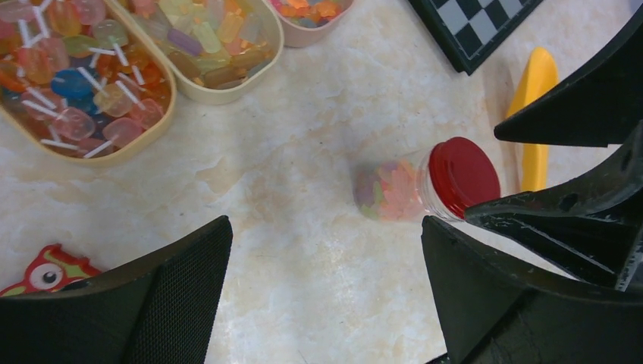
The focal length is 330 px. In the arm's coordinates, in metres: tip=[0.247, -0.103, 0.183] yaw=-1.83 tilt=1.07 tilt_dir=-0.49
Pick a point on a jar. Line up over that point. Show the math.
Jar: at (440, 180)
Spot straight below the gripper: (257, 229)
Gap right in the picture ≈ 0.104 m
Gap up in the picture ≈ 0.034 m
Picture right, in the arm's axes = (cos(yaw), sin(yaw)) = (cos(-1.83), sin(-1.83)) = (-0.256, -0.967)
Picture up, in the arm's axes = (-sin(yaw), cos(yaw)) = (0.967, -0.256)
Move = gap right × picture right + gap up × picture up = 0.104 × (-0.256, -0.967) + 0.034 × (0.967, -0.256) = (0.006, -0.109) m
Target = tip + move = (0.247, -0.103) + (0.006, -0.109) = (0.253, -0.212) m
Length of the move = √(0.006² + (-0.109)²) = 0.109 m
Lined up to begin with (within 0.02 m)? 0.109 ≥ 0.02, so no
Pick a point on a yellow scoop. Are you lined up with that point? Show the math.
Yellow scoop: at (539, 80)
Spot straight below the gripper: (257, 229)
Gap right in the picture ≈ 0.337 m
Gap up in the picture ≈ 0.188 m
Picture right, in the arm's axes = (cos(yaw), sin(yaw)) = (cos(-1.83), sin(-1.83)) = (-0.256, -0.967)
Picture up, in the arm's axes = (-sin(yaw), cos(yaw)) = (0.967, -0.256)
Move = gap right × picture right + gap up × picture up = 0.337 × (-0.256, -0.967) + 0.188 × (0.967, -0.256) = (0.096, -0.374) m
Target = tip + move = (0.247, -0.103) + (0.096, -0.374) = (0.343, -0.477) m
Length of the move = √(0.096² + (-0.374)²) = 0.386 m
Lined up (within 0.02 m)? 0.386 ≥ 0.02, so no
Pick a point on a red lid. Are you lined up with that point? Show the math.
Red lid: at (462, 174)
Spot straight below the gripper: (257, 229)
Gap right in the picture ≈ 0.125 m
Gap up in the picture ≈ 0.039 m
Picture right, in the arm's axes = (cos(yaw), sin(yaw)) = (cos(-1.83), sin(-1.83)) = (-0.256, -0.967)
Picture up, in the arm's axes = (-sin(yaw), cos(yaw)) = (0.967, -0.256)
Move = gap right × picture right + gap up × picture up = 0.125 × (-0.256, -0.967) + 0.039 × (0.967, -0.256) = (0.006, -0.131) m
Target = tip + move = (0.247, -0.103) + (0.006, -0.131) = (0.253, -0.234) m
Length of the move = √(0.006² + (-0.131)²) = 0.131 m
Lined up (within 0.02 m)? 0.131 ≥ 0.02, so no
